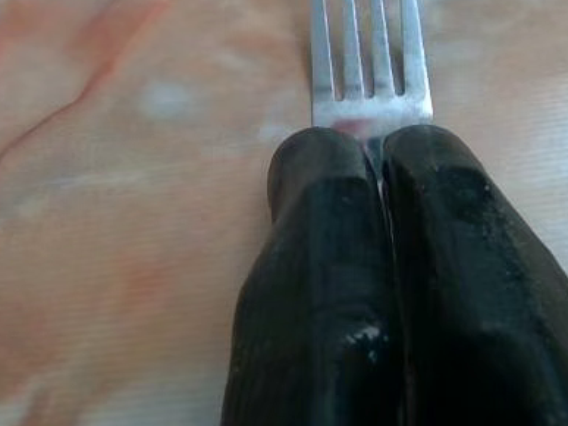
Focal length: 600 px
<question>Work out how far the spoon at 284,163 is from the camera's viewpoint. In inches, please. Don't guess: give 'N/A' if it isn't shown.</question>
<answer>N/A</answer>
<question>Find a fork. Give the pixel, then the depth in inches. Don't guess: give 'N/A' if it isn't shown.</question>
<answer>372,110, 4.3 inches</answer>
